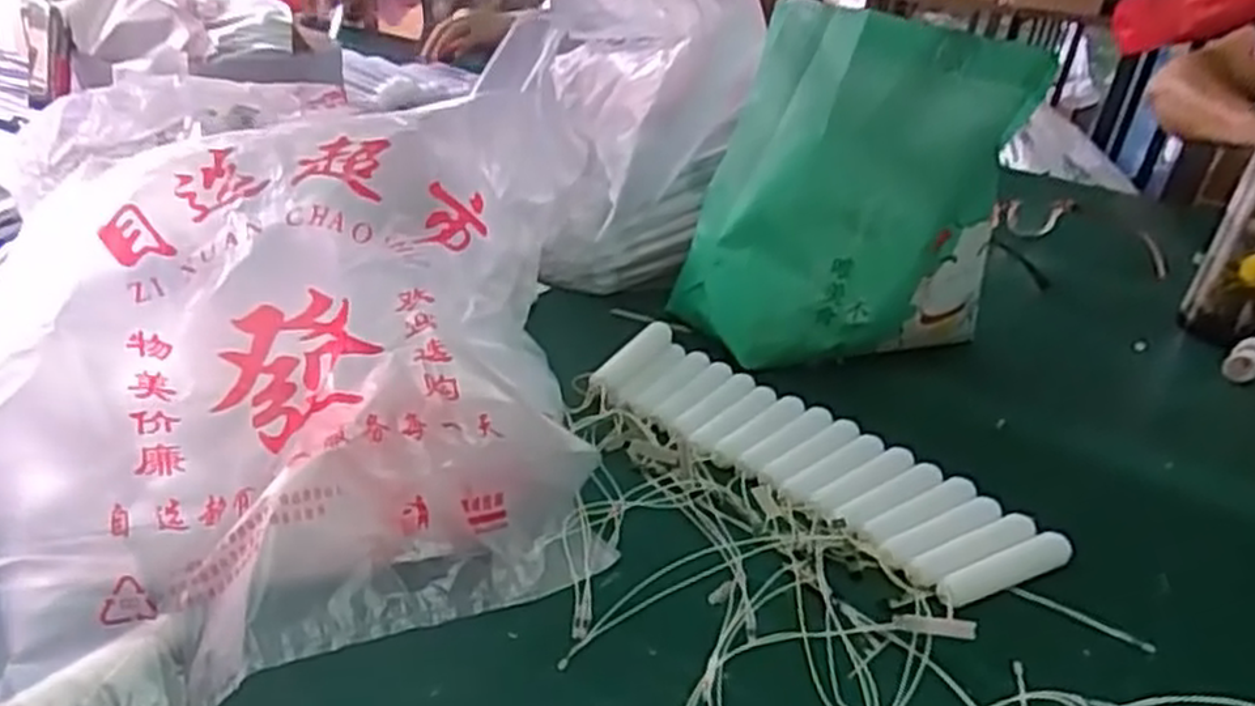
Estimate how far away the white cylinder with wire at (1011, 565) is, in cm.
50.9
